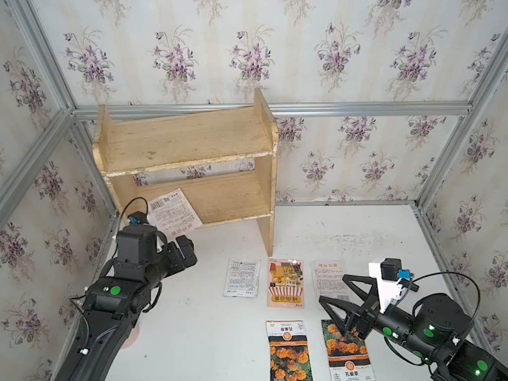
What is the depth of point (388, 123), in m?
1.038
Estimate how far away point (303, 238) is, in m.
1.129
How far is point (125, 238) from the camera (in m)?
0.526
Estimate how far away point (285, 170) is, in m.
1.150
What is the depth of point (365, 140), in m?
1.083
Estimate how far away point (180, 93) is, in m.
0.950
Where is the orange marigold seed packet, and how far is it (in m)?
(290, 363), 0.846 m
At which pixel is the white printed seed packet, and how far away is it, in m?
(243, 275), 1.022 m
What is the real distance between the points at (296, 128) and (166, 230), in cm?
53.1
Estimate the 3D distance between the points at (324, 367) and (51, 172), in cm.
92.2
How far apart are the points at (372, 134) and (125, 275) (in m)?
0.893
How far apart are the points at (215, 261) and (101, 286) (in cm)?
56.8
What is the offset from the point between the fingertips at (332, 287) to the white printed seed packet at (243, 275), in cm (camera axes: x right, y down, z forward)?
-19.6, 2.5, 38.5
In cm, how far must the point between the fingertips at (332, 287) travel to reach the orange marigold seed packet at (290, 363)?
32.0
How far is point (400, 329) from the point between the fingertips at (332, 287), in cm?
14.3
